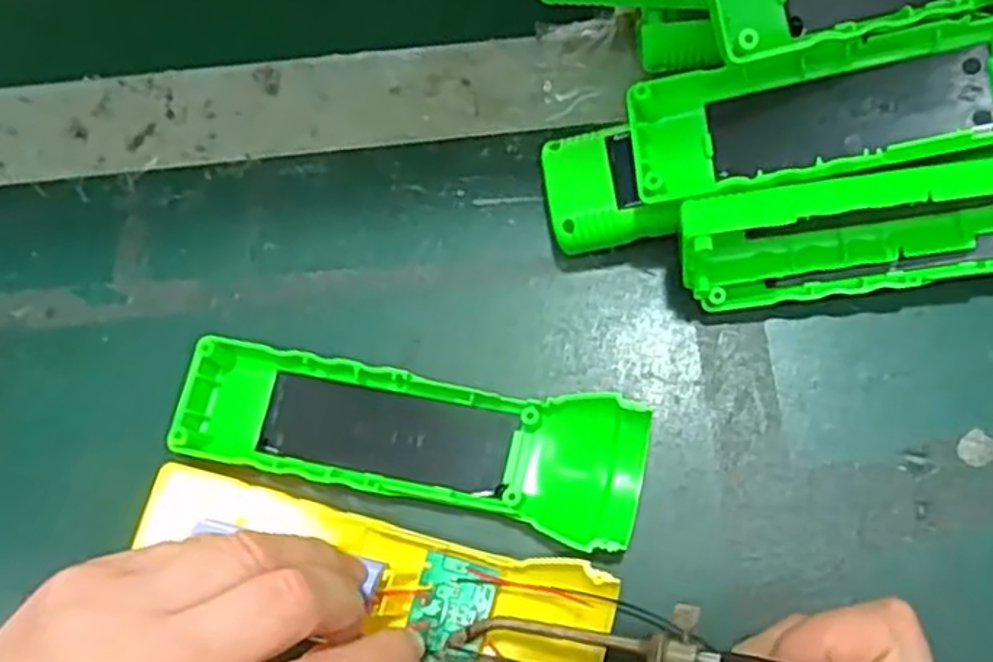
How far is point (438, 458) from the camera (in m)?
0.29
